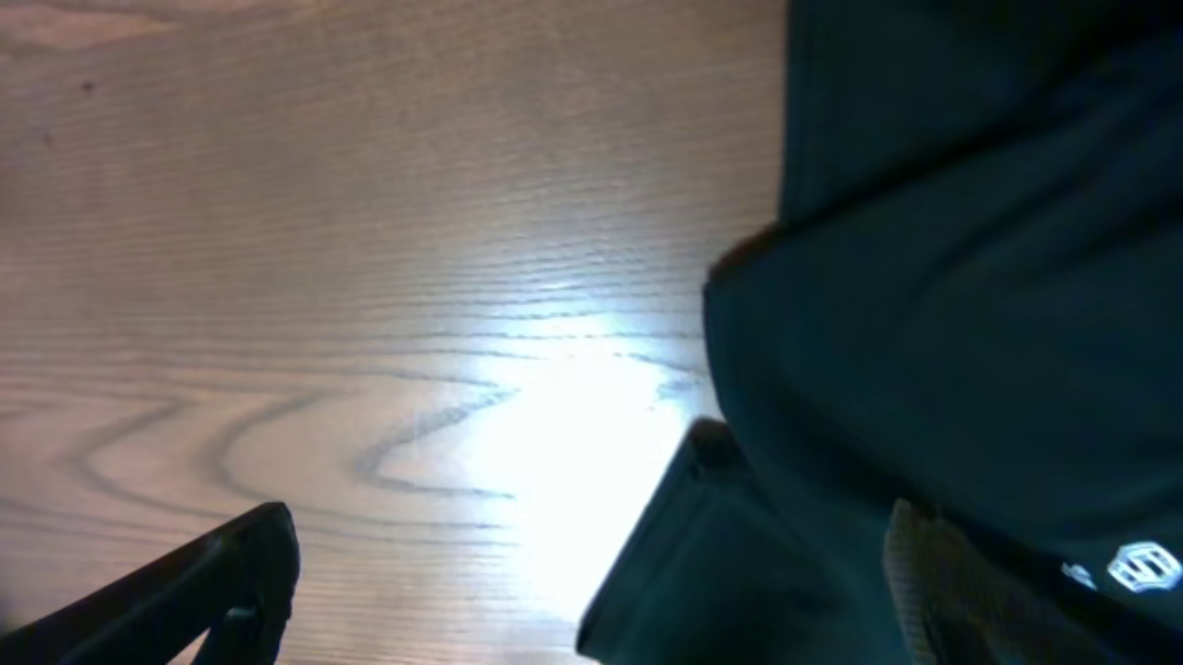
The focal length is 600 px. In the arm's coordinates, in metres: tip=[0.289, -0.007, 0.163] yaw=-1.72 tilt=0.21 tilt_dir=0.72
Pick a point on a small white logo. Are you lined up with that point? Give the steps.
Small white logo: at (1143, 566)
Spot straight below the gripper: (654, 294)
Error right in the picture: about 0.208 m
Error up in the picture: about -0.104 m
Picture right, in the arm's axes = (cos(yaw), sin(yaw)) = (cos(-1.72), sin(-1.72)) = (-0.149, -0.989)
Picture up, in the arm's axes = (-sin(yaw), cos(yaw)) = (0.989, -0.149)
Move = error right * picture right + error up * picture up = 0.208 * (-0.149, -0.989) + (-0.104) * (0.989, -0.149) = (-0.134, -0.190) m
Target = tip + move = (0.289, -0.007) + (-0.134, -0.190) = (0.155, -0.197) m
Distance to move = sqrt((-0.134)^2 + (-0.190)^2) = 0.232 m
Lined up (within 0.02 m)? 0.232 >= 0.02, so no
